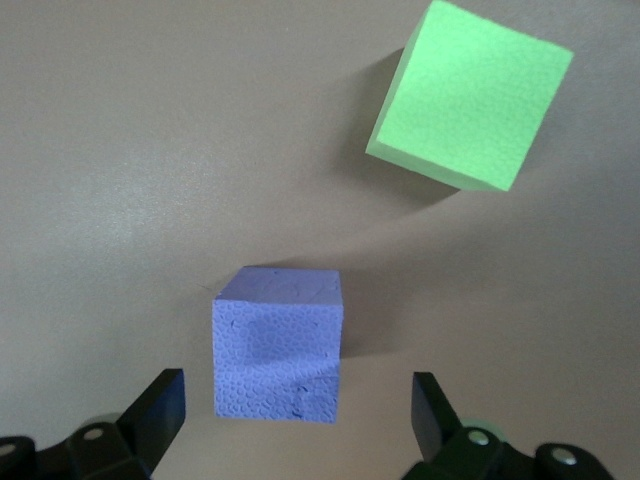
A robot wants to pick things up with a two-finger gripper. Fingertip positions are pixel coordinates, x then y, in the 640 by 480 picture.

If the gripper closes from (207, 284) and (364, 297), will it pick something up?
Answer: Yes

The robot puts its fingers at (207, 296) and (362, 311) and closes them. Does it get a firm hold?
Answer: Yes

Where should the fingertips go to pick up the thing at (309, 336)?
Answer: [[210, 331], [360, 339]]

